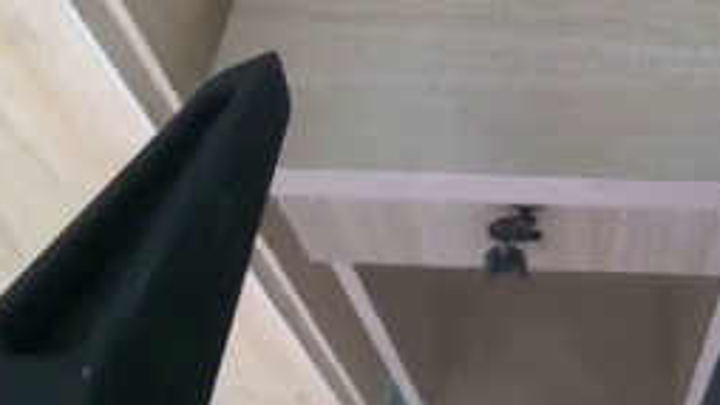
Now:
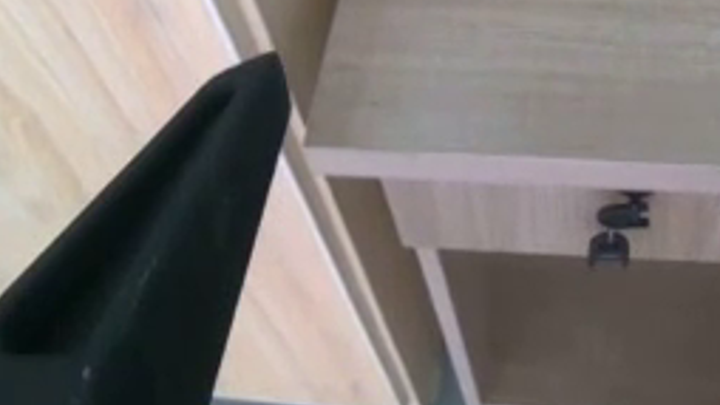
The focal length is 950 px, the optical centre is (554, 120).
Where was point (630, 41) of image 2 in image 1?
[519, 53]
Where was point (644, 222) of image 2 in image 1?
[537, 235]
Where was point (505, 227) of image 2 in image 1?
[406, 242]
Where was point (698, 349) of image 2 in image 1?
[647, 354]
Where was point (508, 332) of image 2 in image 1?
[457, 340]
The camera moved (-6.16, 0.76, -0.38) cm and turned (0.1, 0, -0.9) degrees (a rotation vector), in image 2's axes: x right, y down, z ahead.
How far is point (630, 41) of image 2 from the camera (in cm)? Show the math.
Match in image 1: (519, 53)
Lens distortion: small
Without the rotation = (519, 53) rotated by (-0.1, 0, 0.9) degrees = (520, 54)
Shift in x = 520 - 630 = -110 px
Pixels from centre = 520 - 554 = -34 px
Depth = (focal length * move right - pixels from centre * move ahead) / shift = (950 * (-6.16) - (-34) * (-0.38)) / (-110) = (-5852 - 12.92) / (-110) = -5864.92 / (-110) = 53.3 cm
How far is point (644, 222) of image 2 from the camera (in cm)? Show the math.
Match in image 1: (537, 235)
Lens distortion: small
Without the rotation = (537, 235) rotated by (-0.1, 0, 0.9) degrees = (535, 236)
Shift in x = 535 - 644 = -109 px
Pixels from centre = 535 - 554 = -19 px
Depth = (focal length * move right - pixels from centre * move ahead) / shift = (950 * (-6.16) - (-19) * (-0.38)) / (-109) = (-5852 - 7.22) / (-109) = -5859.22 / (-109) = 53.8 cm
